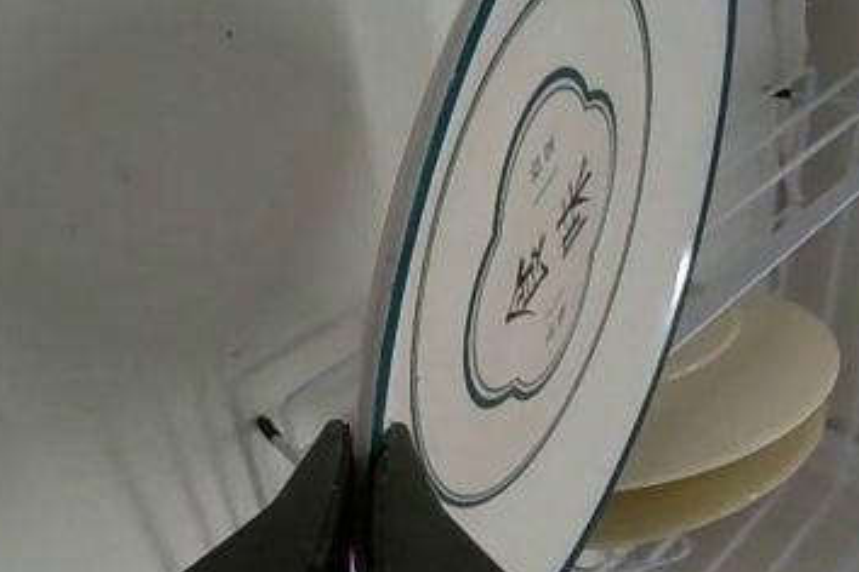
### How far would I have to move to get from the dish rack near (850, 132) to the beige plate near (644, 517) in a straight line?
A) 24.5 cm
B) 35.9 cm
B) 35.9 cm

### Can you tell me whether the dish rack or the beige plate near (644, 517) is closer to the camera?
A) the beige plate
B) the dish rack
A) the beige plate

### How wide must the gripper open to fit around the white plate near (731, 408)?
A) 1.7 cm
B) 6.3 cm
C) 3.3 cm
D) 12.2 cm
C) 3.3 cm

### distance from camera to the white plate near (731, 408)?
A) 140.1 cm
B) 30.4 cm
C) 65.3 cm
B) 30.4 cm

